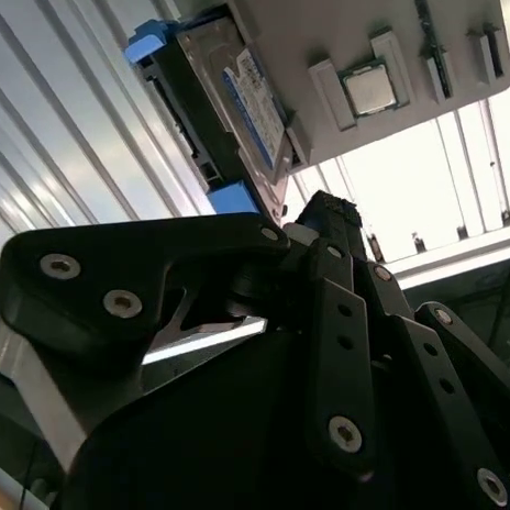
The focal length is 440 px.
The square silver processor chip at (368, 86) appears at a camera distance of 320 mm.
In reality, the square silver processor chip at (368, 86) is 31 mm wide.
